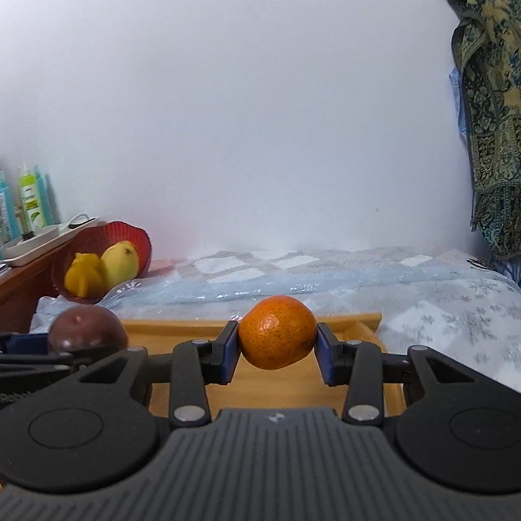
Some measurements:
Prompt: check: width of the small mandarin at x=277, y=332 < 0.8 inches? (yes/no)
Response: no

